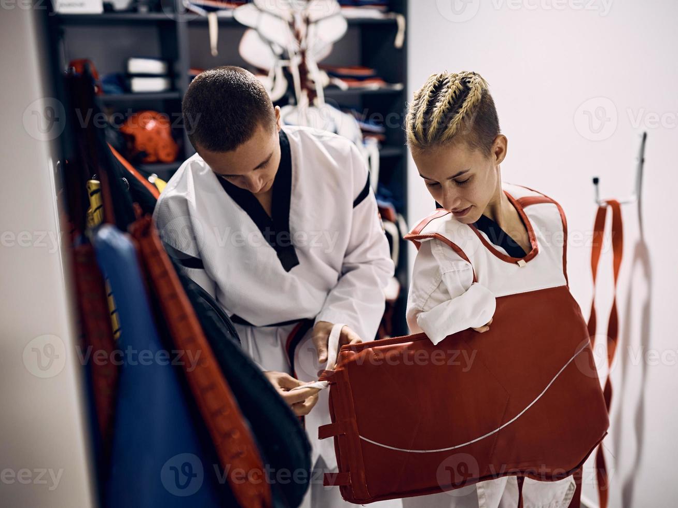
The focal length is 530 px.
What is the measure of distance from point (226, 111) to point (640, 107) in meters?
1.10

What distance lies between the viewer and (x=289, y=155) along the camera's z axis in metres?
1.28

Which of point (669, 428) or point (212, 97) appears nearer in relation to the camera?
point (212, 97)

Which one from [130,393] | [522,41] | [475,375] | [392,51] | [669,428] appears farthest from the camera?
[392,51]

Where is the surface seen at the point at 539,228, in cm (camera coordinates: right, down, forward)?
(43, -5, 110)

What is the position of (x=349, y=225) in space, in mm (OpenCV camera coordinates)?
(27, -72, 1339)

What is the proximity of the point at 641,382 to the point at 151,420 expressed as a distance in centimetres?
144

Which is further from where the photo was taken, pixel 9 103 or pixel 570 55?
pixel 570 55

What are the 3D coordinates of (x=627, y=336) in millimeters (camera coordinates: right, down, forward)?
(861, 247, 1539)

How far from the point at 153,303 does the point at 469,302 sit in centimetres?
55

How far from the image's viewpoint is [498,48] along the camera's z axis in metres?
1.91

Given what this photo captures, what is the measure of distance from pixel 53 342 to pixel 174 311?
0.47 feet

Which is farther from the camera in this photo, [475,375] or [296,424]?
[475,375]

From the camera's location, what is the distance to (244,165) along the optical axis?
3.60 ft

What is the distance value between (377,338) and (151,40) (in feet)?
6.05

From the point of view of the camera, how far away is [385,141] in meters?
2.95

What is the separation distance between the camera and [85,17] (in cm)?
226

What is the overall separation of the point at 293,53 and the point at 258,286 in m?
1.68

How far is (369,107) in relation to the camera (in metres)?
3.02

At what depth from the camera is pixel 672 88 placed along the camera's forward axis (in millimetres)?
1311

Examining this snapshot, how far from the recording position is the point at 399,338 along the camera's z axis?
3.09ft

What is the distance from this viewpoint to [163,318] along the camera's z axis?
63cm

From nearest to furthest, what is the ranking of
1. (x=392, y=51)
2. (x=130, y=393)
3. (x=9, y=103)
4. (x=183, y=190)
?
(x=9, y=103) < (x=130, y=393) < (x=183, y=190) < (x=392, y=51)
